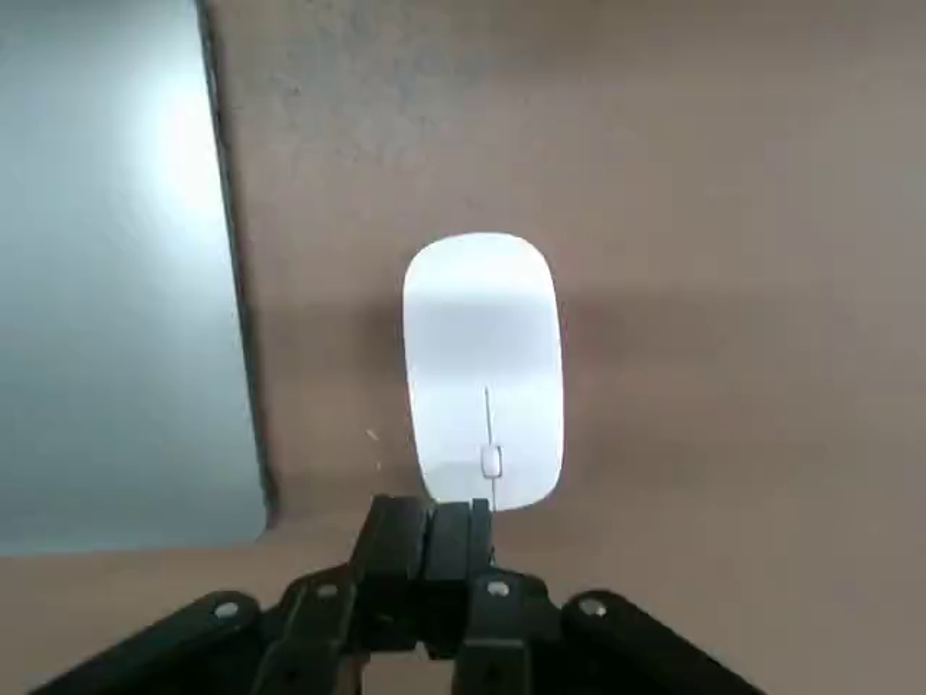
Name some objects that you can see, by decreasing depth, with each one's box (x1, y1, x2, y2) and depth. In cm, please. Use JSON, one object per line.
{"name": "silver laptop", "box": [0, 0, 266, 555], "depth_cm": 21.9}
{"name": "white computer mouse", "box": [404, 233, 563, 511], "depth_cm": 21.3}

